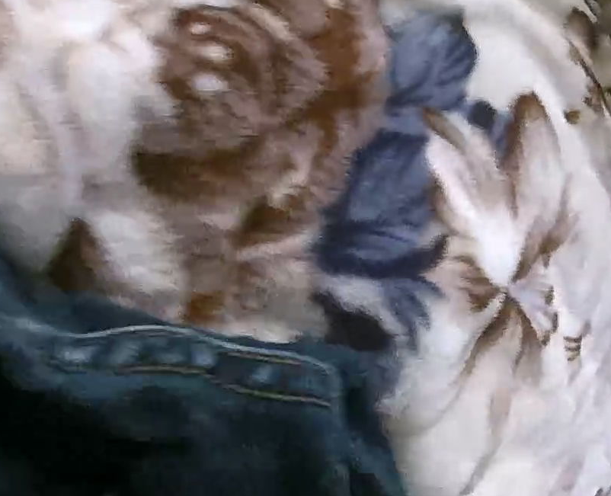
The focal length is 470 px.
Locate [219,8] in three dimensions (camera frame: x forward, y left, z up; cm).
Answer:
(10.4, 1.8, 6.0)

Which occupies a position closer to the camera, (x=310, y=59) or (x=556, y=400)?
(x=310, y=59)

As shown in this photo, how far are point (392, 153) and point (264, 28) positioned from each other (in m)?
0.050

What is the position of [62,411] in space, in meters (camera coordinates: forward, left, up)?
(0.077, 0.046, -0.030)

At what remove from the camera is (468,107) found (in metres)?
0.148

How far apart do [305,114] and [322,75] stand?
0.043 feet

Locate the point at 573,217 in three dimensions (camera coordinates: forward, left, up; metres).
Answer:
(0.180, -0.115, 0.019)

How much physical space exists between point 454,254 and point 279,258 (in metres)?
0.059

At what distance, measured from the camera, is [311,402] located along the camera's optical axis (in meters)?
0.098

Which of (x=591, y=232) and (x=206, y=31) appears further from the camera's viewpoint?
(x=591, y=232)

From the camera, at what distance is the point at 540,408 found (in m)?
0.182

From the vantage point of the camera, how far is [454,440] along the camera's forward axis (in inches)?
6.01

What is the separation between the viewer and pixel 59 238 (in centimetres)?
8.8

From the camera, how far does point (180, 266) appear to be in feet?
0.341

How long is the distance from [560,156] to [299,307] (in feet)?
0.434

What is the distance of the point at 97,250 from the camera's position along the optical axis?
9.3 cm

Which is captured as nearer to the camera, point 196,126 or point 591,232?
point 196,126

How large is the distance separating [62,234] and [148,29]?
50 millimetres

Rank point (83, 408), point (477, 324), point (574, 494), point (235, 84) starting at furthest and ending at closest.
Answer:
point (574, 494) → point (477, 324) → point (235, 84) → point (83, 408)

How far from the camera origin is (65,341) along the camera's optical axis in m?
0.078

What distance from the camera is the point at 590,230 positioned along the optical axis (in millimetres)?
189

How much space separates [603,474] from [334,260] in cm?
27.3

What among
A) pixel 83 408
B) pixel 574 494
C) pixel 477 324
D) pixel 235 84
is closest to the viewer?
pixel 83 408
